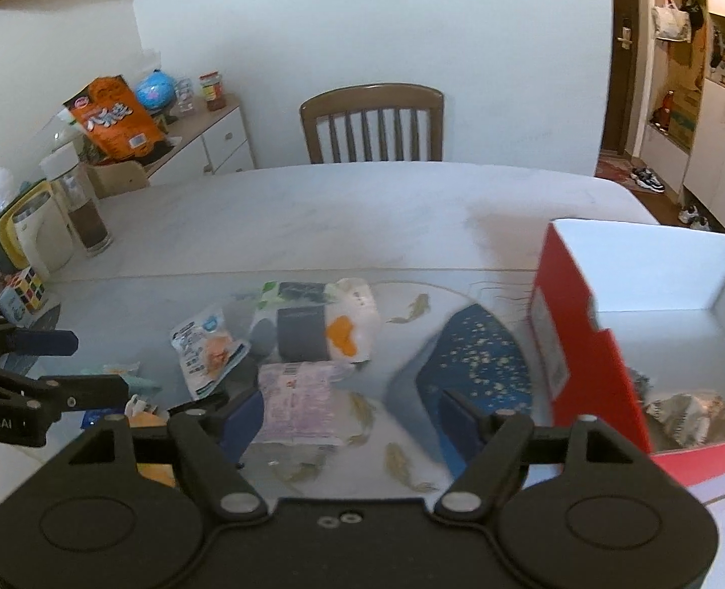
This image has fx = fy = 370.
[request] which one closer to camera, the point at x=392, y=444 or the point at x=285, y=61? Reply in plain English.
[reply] The point at x=392, y=444 is closer to the camera.
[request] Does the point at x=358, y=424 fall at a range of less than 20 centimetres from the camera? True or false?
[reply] False.
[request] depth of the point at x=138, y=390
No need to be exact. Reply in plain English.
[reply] About 32 centimetres from the camera.
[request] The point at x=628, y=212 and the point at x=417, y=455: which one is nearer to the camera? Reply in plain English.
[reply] Closer: the point at x=417, y=455
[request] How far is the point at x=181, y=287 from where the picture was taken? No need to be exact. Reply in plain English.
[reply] About 44 centimetres.
